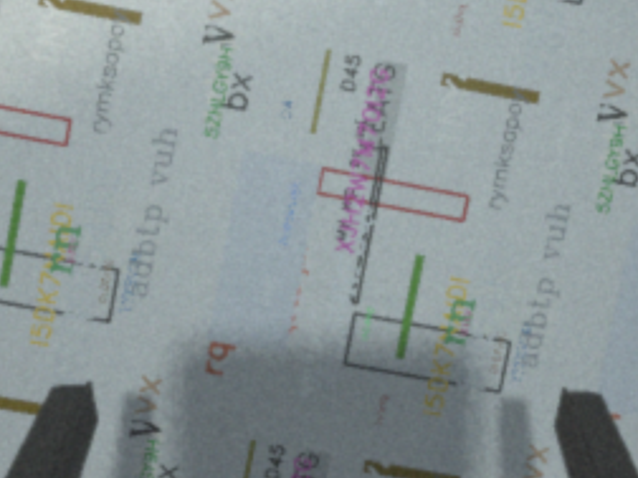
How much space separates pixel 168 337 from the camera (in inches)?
8.01

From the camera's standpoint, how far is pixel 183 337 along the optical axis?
0.20m

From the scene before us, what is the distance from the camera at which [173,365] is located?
20.4 cm

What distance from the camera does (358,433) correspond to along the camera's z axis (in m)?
0.21

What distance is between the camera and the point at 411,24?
0.19 metres

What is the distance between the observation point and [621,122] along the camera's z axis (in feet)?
0.65

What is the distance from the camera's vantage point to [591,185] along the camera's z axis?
0.655 feet

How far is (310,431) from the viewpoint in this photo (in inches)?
8.17
